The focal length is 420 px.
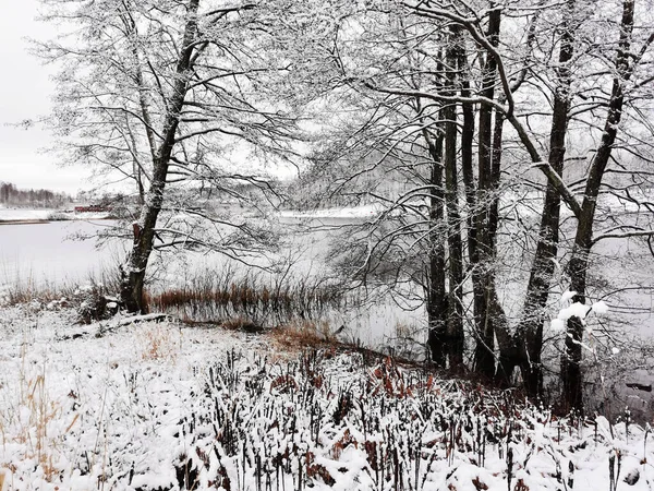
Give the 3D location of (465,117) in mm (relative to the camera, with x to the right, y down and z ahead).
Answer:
(3067, -2826, 9359)

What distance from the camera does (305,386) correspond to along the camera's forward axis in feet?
15.8

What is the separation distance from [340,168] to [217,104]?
3.15 metres

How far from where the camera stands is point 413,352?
10000 millimetres

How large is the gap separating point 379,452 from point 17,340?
6646 millimetres

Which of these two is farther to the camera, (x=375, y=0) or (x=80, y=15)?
(x=80, y=15)

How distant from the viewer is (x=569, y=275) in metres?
6.75

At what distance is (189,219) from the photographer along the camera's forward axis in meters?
10.5

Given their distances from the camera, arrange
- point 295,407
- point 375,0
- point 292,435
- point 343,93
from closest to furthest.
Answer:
point 292,435
point 295,407
point 375,0
point 343,93

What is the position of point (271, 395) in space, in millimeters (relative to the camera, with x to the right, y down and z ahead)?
(-596, 1622, 4590)

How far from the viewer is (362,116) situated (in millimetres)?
9336

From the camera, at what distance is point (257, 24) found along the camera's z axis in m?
8.95

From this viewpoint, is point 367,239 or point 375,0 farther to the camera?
point 367,239

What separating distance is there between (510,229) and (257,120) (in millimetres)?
5872

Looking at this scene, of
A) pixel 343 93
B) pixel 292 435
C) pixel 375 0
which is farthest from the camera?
pixel 343 93

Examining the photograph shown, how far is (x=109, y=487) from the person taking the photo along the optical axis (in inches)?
103

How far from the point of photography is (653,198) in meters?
7.21

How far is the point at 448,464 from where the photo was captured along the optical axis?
3152 mm

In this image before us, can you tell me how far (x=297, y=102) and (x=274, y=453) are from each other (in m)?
5.38

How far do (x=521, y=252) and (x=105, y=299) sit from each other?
9.20 metres

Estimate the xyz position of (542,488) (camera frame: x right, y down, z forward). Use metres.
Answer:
(1.43, 1.61, 2.81)

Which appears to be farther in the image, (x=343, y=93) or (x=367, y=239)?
(x=367, y=239)

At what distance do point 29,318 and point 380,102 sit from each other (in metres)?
8.94
